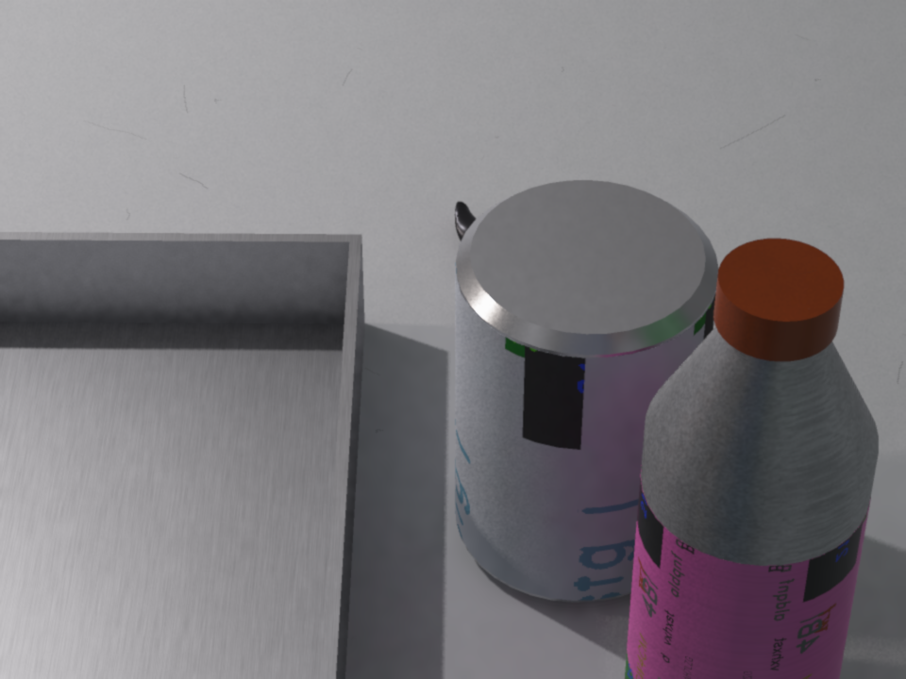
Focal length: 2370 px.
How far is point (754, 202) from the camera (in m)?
0.854
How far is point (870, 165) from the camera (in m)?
0.870
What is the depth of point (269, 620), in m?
0.707
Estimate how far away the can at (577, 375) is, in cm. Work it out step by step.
Physical size: about 12.6 cm
Opposite edges: (558, 600), (594, 180)
Apparent size = sqrt((594 - 558)^2 + (600 - 180)^2) = 422 px
Depth = focal length * physical size / apparent size = 2370 * 12.6 / 422 = 70.8 cm
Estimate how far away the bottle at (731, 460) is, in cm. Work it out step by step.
Physical size: about 5.8 cm
Opposite edges: (643, 453), (874, 472)
Apparent size = sqrt((874 - 643)^2 + (472 - 453)^2) = 232 px
Depth = focal length * physical size / apparent size = 2370 * 5.8 / 232 = 59.2 cm
